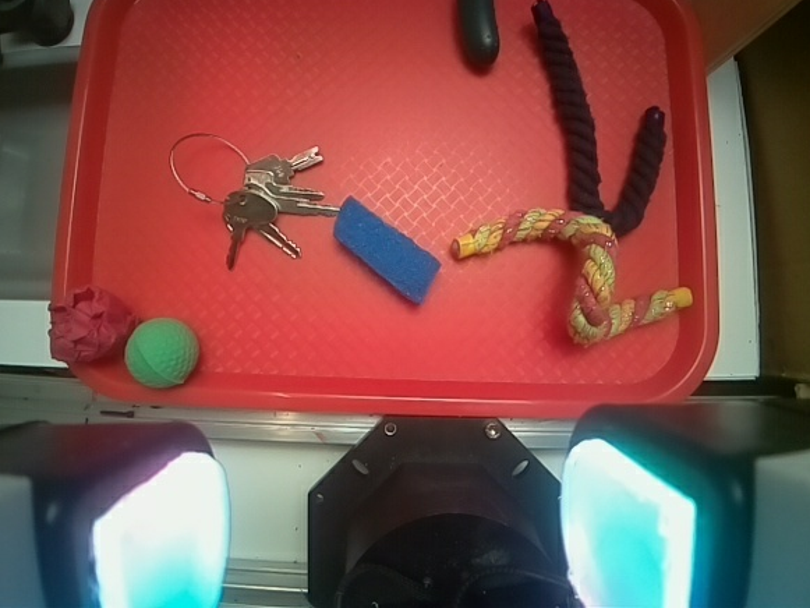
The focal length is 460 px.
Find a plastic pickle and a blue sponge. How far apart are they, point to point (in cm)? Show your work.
Plastic pickle: pixel (478, 16), depth ≈ 29.0 cm
Blue sponge: pixel (388, 247), depth ≈ 28.1 cm
Gap in the image plane ≈ 16.2 cm
Depth gap = 29.0 - 28.1 = 0.9 cm
Straight-line distance = sqrt(gap in the image plane^2 + depth gap^2) = sqrt(16.2^2 + 0.9^2) = 16.2 cm
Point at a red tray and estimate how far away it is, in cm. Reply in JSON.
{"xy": [374, 78], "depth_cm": 30.5}
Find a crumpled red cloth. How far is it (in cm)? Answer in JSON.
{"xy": [89, 327], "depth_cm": 25.8}
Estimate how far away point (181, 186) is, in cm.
29.9
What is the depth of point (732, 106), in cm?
30.5
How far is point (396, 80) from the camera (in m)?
0.305
